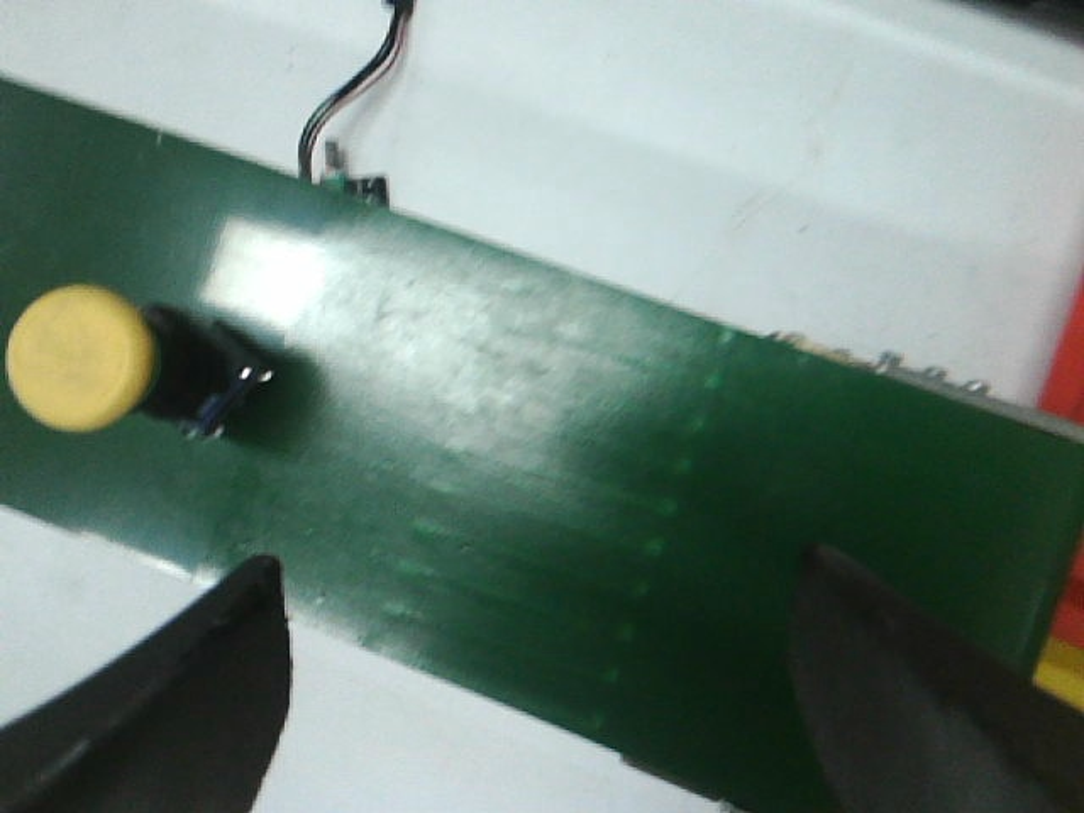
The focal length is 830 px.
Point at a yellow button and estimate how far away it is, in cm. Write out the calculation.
Pixel: (80, 346)
Endpoints: (81, 285), (81, 431)
Apparent size = 431 − 285 = 146 px
Physical size ≈ 3.6 cm
Depth = focal length × physical size ÷ apparent size = 830 × 3.6 ÷ 146 = 20.5 cm
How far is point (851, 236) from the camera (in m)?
0.338
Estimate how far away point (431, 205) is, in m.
0.350
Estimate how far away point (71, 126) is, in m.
0.292
